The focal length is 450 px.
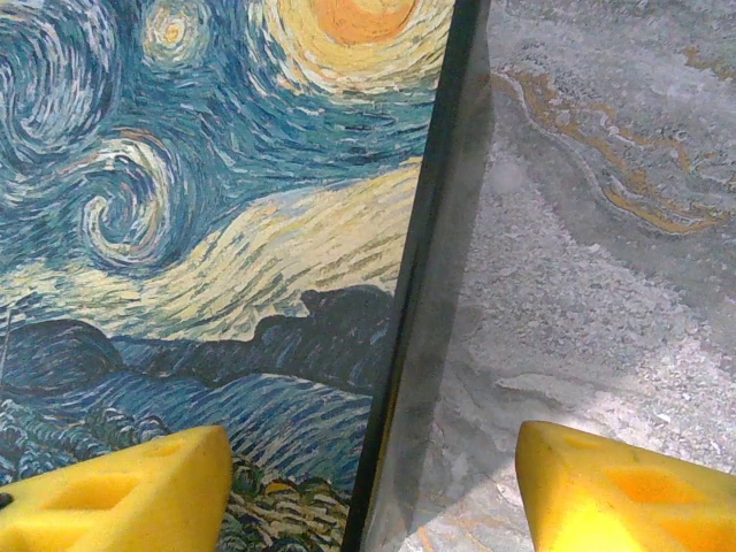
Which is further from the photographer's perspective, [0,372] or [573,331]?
[573,331]

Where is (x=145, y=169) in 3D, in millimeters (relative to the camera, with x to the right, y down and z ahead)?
(-52, -25, 104)

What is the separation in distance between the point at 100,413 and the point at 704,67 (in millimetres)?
206

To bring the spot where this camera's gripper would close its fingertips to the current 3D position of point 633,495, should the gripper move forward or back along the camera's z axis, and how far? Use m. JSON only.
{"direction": "back", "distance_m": 0.021}

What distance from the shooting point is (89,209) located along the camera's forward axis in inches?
4.27

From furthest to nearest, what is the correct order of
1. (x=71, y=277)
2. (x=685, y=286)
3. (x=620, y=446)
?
1. (x=685, y=286)
2. (x=71, y=277)
3. (x=620, y=446)

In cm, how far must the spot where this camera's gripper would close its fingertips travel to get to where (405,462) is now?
8.1

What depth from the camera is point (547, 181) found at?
15.9 centimetres

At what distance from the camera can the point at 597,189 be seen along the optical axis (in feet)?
0.51

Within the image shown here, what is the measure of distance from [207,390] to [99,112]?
74 millimetres

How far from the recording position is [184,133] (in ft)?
0.33

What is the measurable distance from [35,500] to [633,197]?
0.17m

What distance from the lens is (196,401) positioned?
0.312 feet

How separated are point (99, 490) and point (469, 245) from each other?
13.2cm

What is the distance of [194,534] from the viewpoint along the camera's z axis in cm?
7.7

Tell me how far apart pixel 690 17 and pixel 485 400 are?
0.485ft

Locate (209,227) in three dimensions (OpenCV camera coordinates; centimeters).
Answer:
(-3.5, -1.1, 9.8)

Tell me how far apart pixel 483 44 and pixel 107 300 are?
156 millimetres

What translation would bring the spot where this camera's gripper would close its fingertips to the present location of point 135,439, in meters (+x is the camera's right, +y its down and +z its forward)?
(-0.054, 0.001, 0.007)

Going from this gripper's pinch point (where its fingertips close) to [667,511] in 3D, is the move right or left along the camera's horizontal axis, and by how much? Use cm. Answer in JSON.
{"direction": "right", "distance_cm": 3.8}

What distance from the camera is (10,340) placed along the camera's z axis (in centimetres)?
11.3

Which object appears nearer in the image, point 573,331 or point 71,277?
point 71,277

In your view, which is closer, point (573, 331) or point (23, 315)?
point (23, 315)

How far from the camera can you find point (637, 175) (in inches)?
5.93

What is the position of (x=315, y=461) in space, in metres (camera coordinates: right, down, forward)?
(-0.010, 0.035, 0.086)

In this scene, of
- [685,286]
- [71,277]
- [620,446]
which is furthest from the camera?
[685,286]

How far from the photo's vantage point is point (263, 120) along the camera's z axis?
9.6 centimetres
